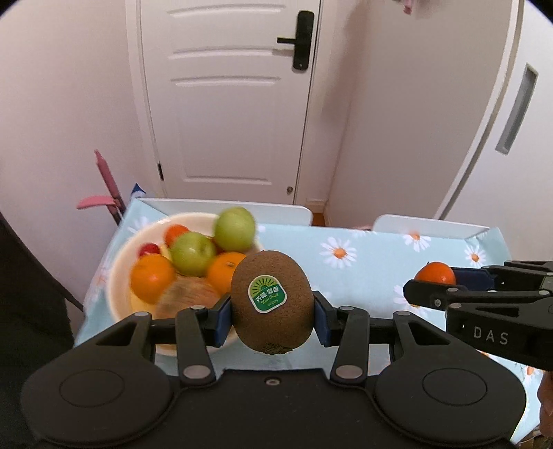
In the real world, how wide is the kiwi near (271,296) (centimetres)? Roughly 4.3cm
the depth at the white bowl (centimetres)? Roughly 26.5cm
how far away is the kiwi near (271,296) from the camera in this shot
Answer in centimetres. Roughly 12.7cm
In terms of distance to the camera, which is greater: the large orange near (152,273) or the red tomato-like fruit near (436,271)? The large orange
